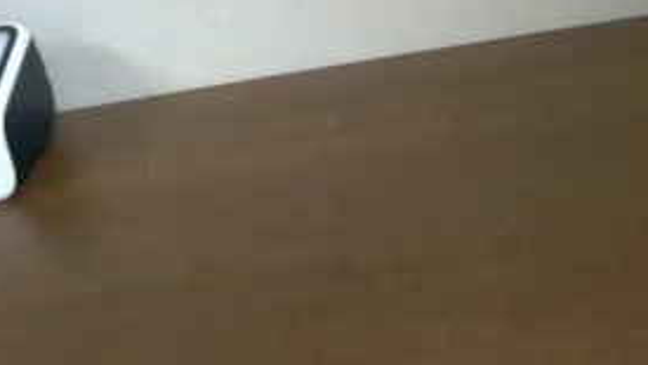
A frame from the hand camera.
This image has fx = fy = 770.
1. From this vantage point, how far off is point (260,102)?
23.3 inches
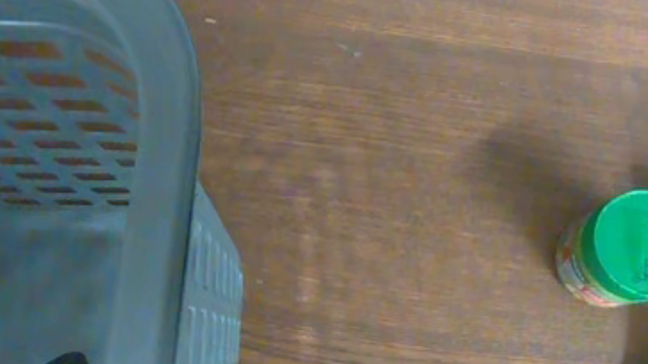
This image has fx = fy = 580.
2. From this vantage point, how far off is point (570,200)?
17.0 inches
